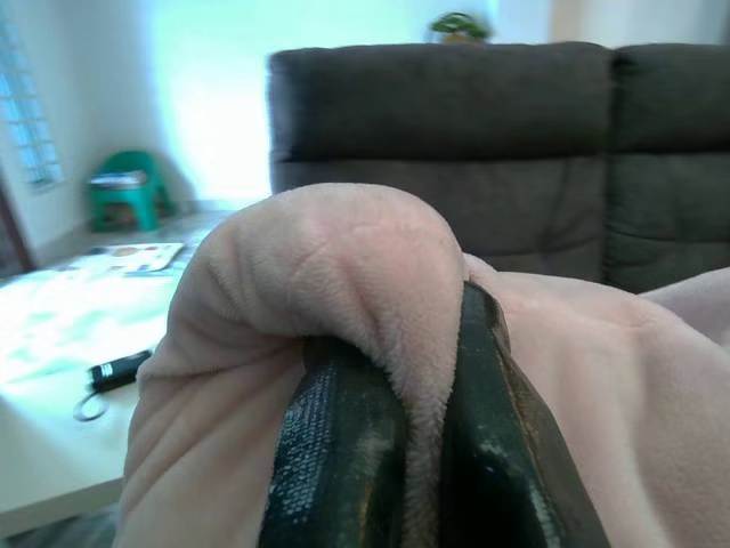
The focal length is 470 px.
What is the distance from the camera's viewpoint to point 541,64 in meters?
0.883

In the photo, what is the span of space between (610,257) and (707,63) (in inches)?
16.25

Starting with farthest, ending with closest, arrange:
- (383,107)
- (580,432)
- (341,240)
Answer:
(383,107) → (580,432) → (341,240)

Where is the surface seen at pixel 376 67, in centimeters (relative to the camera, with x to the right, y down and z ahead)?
(2.1, -37.2, 85.8)

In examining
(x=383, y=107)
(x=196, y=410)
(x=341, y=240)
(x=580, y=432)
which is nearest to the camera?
(x=341, y=240)

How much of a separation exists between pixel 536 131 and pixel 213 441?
0.925 metres

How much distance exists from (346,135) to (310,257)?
2.777 ft

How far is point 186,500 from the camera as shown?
0.325 ft

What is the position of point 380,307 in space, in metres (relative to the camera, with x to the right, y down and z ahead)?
(0.002, 0.005, 0.062)

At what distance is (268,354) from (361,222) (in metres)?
0.043

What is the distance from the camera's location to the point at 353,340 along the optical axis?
6.4 cm

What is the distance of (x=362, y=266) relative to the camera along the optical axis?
0.065 metres

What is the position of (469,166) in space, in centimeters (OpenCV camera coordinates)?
(20.4, -20.2, 91.0)

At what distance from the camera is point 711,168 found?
3.058 ft

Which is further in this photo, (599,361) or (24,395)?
(24,395)

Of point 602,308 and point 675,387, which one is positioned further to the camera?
point 602,308

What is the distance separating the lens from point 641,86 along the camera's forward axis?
0.908 m

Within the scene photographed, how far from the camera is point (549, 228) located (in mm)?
921

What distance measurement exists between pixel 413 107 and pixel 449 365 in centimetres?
86.7

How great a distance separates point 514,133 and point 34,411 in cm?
105.7

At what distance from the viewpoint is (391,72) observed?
2.814 feet

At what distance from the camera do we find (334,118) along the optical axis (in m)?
0.866

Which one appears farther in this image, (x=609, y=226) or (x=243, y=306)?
(x=609, y=226)
